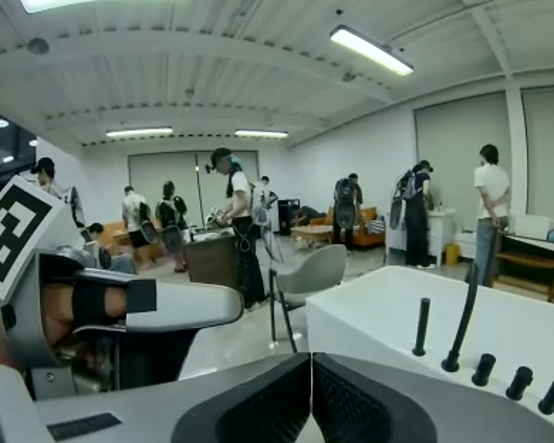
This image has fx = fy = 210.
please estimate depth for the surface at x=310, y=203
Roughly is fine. Around 5.7 metres.
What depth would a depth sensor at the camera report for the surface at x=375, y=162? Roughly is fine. Around 3.8 metres.
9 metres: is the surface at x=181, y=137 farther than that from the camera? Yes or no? No.
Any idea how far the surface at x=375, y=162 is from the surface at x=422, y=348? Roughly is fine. Around 4.0 metres.
